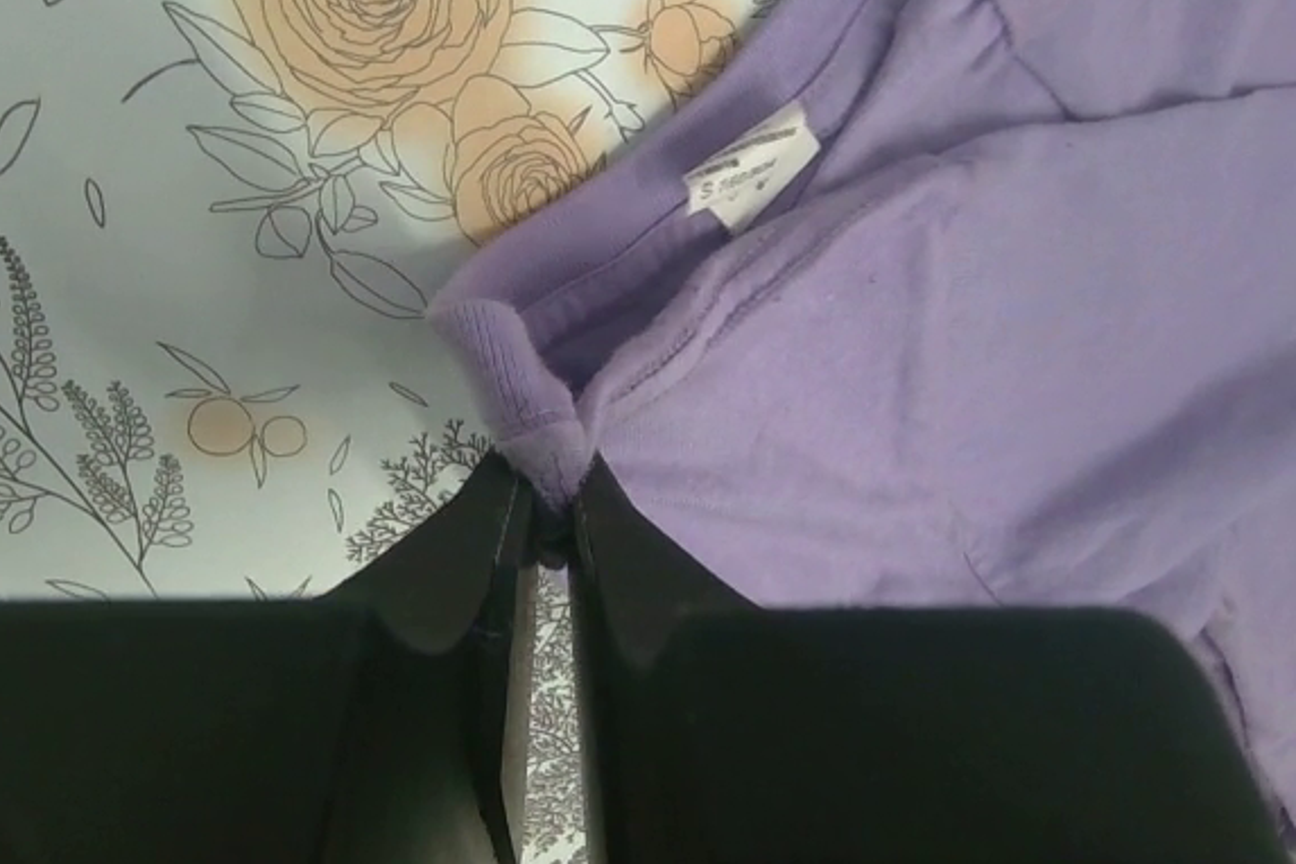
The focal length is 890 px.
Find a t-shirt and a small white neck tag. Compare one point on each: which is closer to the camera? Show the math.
T-shirt: pixel (975, 363), depth ≈ 21.8 cm
Small white neck tag: pixel (736, 186), depth ≈ 17.0 cm
Compare the depths: 17.0 < 21.8
Closer to the camera: small white neck tag
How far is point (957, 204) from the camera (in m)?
0.194
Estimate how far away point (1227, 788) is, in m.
0.030
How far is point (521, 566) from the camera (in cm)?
11.4
